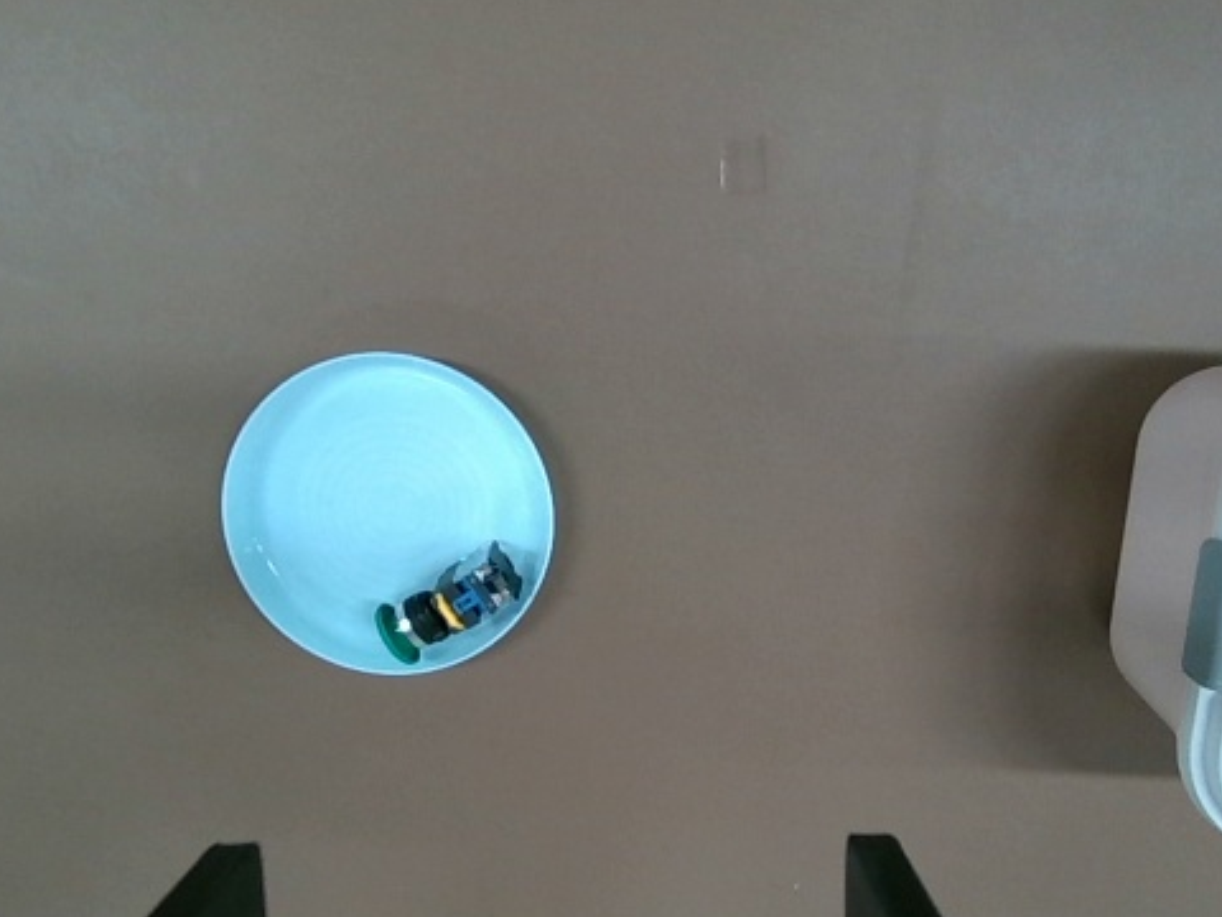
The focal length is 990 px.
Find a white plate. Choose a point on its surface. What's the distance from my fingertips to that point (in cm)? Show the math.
Where the fingertips would meet: pixel (562, 858), depth ≈ 16.4 cm
White plate: pixel (380, 467), depth ≈ 55.7 cm
Ahead = object depth − fingertip depth = 55.7 − 16.4 = 39.3 cm
Right of the fingertips ≈ -12.7 cm
Down from the fingertips ≈ -7.2 cm
Straight-line distance = √(ahead² + right² + down²) = √(39.3² + (-12.7)² + (-7.2)²) = 41.9 cm
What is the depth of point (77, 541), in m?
0.570
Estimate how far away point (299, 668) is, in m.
0.585
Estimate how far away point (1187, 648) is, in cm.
40.2
